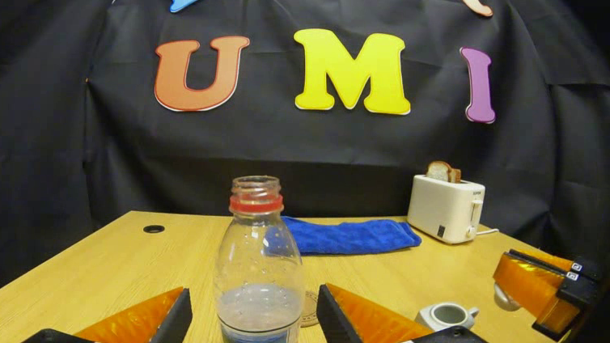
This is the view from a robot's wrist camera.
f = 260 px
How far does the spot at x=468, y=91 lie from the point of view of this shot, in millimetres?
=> 664
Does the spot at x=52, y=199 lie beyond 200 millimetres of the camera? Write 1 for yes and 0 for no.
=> 1
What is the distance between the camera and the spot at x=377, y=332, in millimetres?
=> 90
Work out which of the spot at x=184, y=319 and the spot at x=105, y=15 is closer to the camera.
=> spot at x=184, y=319
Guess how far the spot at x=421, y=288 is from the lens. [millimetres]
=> 351
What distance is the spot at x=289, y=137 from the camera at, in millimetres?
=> 660
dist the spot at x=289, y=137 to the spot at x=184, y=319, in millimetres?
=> 586
